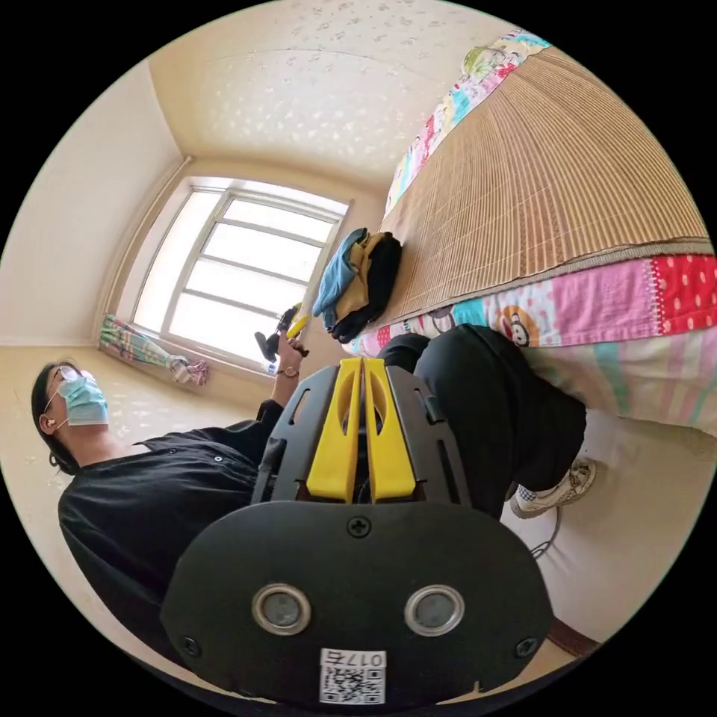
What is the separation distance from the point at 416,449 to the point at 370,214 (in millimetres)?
2281

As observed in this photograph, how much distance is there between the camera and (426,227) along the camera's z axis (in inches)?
20.86

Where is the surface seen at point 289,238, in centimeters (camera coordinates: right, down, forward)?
(-70.6, -131.3, 184.1)

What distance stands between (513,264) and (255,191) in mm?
2672

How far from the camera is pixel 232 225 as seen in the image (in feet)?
5.588

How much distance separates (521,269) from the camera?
0.192 m

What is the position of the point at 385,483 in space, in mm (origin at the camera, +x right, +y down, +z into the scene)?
(9, 37, 60)

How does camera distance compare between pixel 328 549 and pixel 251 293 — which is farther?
pixel 251 293

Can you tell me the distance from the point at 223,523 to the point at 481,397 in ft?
0.820

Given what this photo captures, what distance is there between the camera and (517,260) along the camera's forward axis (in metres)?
0.200

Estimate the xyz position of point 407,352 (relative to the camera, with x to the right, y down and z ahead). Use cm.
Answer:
(10.1, -2.9, 41.9)

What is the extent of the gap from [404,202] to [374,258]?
55.5 centimetres

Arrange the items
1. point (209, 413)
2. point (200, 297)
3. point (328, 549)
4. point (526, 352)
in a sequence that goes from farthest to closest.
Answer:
point (200, 297) > point (209, 413) > point (526, 352) > point (328, 549)

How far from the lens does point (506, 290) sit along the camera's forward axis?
21.9cm

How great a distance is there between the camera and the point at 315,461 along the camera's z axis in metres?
0.067

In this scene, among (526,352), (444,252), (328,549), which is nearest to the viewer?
(328,549)

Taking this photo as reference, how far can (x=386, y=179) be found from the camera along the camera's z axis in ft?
5.053

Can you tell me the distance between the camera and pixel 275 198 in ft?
5.648

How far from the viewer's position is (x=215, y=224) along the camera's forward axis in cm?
166.2

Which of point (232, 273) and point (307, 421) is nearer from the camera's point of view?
point (307, 421)

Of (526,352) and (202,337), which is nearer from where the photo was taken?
(526,352)

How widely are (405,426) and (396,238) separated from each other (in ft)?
3.258

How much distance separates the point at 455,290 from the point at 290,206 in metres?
2.356
